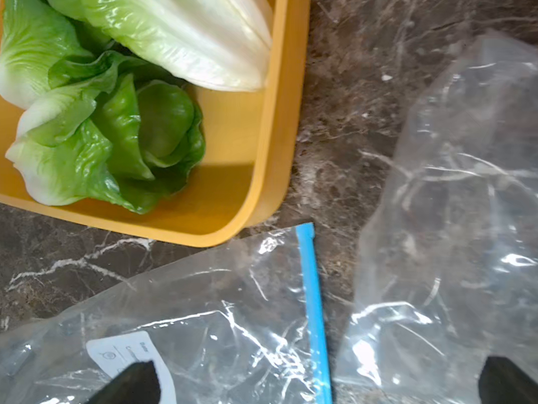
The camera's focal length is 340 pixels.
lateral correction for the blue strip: Left.
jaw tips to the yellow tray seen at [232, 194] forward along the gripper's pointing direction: 0.20 m.
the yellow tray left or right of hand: Left.
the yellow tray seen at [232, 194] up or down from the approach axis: Down.
